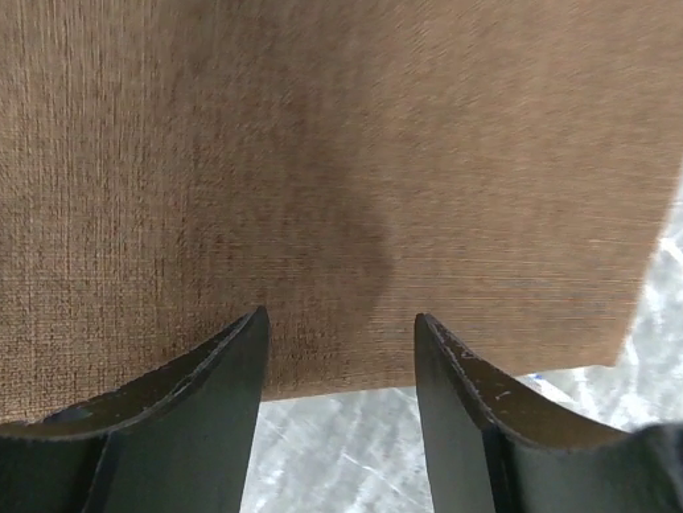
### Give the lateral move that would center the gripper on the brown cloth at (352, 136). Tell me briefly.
For the brown cloth: 0.3 cm to the right.

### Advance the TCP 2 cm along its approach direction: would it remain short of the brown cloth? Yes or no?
Yes.

